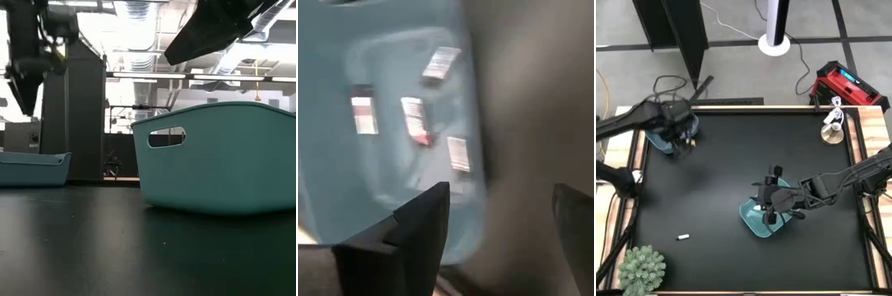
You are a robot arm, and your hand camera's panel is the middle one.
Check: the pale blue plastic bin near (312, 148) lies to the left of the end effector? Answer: yes
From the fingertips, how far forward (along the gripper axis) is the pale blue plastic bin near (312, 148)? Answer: 124 mm
